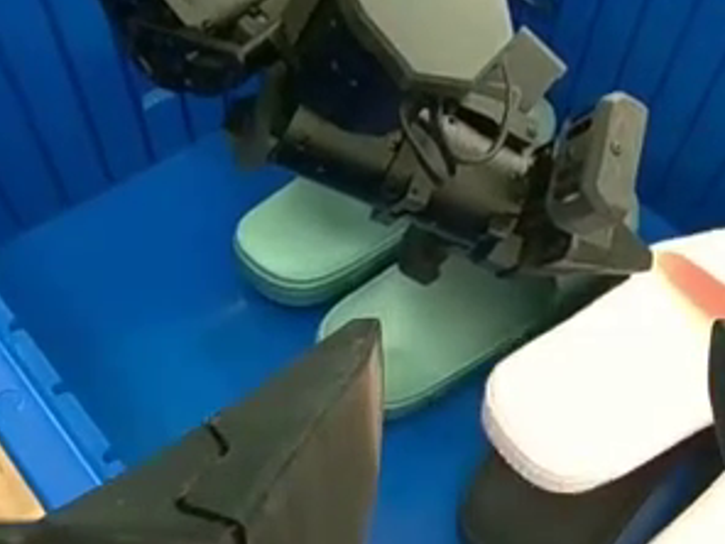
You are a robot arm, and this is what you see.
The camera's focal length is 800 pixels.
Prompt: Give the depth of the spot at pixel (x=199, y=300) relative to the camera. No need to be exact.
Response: 54 cm.

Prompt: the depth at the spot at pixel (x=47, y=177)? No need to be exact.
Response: 54 cm.

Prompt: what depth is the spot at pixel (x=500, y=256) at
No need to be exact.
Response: 39 cm.

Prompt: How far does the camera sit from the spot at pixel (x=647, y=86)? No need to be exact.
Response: 52 cm.

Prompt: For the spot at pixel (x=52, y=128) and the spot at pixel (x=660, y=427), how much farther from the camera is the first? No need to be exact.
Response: 14 cm.

